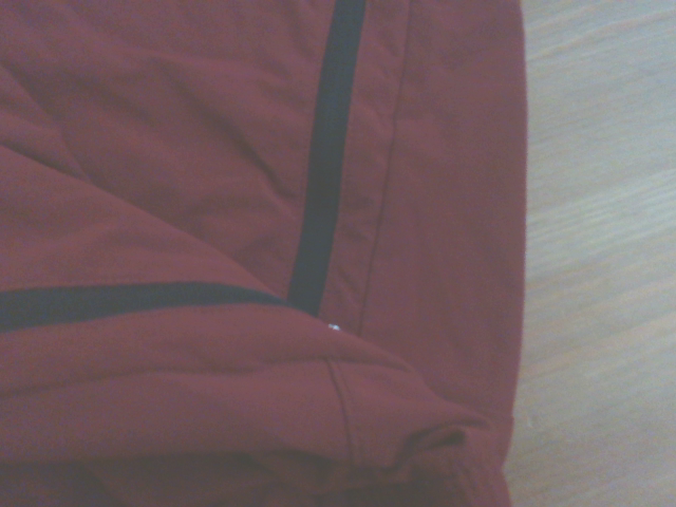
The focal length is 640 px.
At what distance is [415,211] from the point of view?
19.5cm

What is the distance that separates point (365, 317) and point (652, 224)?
0.095m

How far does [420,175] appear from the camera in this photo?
19.6 centimetres

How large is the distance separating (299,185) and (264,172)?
0.037ft

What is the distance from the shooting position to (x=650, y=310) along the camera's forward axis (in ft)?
0.646

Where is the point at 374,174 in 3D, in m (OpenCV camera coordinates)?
(0.012, -0.026, 0.195)

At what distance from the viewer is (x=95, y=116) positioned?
19.7 cm

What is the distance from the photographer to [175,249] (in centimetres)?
17.6

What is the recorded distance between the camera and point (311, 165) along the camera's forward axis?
0.643ft

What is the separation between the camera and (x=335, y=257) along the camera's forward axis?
0.192 meters

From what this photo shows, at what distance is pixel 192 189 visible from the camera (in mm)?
193

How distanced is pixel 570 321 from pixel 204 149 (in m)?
0.124

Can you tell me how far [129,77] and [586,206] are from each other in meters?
0.148

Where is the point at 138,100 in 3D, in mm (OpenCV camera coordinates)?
(-60, -49, 198)

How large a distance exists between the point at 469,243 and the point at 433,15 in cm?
7.5

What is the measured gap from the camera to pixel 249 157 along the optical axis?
19.6 cm

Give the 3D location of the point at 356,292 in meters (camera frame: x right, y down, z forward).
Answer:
(0.006, 0.009, 0.191)

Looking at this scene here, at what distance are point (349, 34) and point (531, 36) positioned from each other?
0.198 feet
